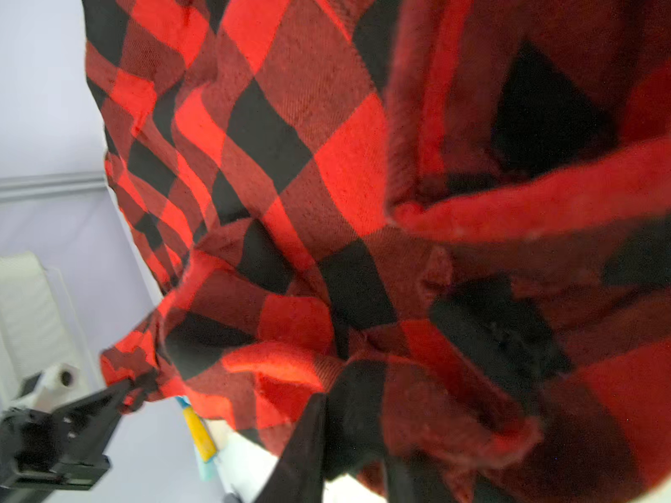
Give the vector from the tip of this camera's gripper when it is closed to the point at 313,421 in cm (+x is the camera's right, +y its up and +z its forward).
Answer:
(-1.1, 0.5, -1.6)

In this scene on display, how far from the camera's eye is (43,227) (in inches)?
23.88

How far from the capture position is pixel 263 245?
157 mm

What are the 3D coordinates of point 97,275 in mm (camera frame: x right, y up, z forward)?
(-499, -47, 629)

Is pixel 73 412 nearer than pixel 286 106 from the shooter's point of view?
No

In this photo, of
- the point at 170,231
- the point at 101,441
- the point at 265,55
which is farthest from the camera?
the point at 101,441

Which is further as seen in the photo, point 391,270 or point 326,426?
point 391,270

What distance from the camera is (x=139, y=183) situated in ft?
0.91

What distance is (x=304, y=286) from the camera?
160 mm

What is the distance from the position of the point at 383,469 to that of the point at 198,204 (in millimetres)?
228

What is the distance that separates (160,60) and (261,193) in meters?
0.13

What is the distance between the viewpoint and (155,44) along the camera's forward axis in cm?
18.9

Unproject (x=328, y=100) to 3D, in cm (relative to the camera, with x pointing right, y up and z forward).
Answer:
(-0.2, 5.0, 9.9)

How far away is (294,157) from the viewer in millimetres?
124

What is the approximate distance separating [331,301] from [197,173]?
0.449ft

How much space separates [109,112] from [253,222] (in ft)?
0.61

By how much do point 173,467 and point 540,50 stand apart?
2.639ft

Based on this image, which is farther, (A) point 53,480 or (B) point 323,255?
(A) point 53,480

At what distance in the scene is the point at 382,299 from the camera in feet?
0.41

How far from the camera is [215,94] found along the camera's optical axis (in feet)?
0.47

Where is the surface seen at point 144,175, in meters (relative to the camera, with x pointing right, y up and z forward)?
(-0.171, 0.065, 0.265)

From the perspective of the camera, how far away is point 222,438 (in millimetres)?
499

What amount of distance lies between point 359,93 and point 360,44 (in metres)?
0.01

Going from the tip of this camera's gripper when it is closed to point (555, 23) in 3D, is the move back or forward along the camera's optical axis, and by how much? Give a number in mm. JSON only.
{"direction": "back", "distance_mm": 39}

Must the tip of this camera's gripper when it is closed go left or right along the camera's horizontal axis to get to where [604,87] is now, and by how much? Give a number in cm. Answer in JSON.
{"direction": "right", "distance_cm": 5.3}

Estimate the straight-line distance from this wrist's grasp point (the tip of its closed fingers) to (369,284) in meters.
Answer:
0.05

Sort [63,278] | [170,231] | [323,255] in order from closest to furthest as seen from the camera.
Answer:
[323,255], [170,231], [63,278]
